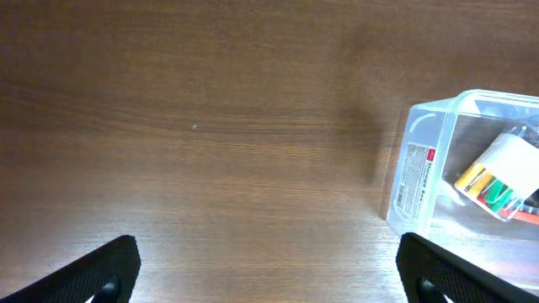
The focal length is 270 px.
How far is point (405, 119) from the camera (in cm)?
35.0
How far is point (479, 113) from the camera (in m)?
0.348
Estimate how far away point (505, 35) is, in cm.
33.8
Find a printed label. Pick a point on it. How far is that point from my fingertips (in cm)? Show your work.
Where the fingertips would meet: pixel (268, 249), depth ~ 9.5 cm
Printed label: pixel (413, 192), depth ~ 29.5 cm
Ahead = object depth - fingertip depth = 29.5 - 9.5 = 20.0 cm
Right of the fingertips ~ 15.5 cm
Down from the fingertips ~ 1.0 cm
Straight-line distance = sqrt(ahead**2 + right**2 + down**2) = sqrt(20.0**2 + 15.5**2 + 1.0**2) = 25.3 cm
